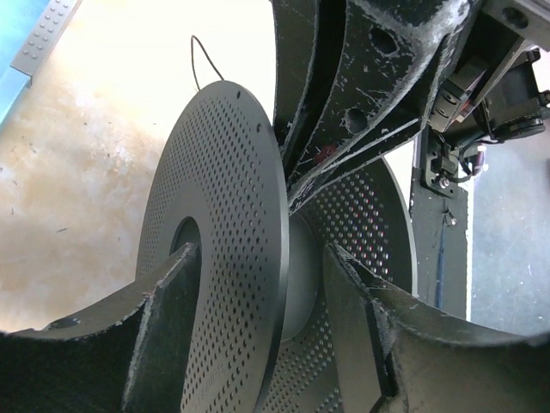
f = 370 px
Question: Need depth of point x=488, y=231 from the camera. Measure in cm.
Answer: around 55.7 centimeters

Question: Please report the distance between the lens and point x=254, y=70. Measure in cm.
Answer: around 38.0 centimeters

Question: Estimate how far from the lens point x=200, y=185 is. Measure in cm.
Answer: around 18.7 centimeters

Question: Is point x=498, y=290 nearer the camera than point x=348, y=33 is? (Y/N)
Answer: N

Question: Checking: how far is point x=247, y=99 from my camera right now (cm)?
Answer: around 15.8 centimeters

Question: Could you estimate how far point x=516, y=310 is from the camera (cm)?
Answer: around 56.0 centimeters

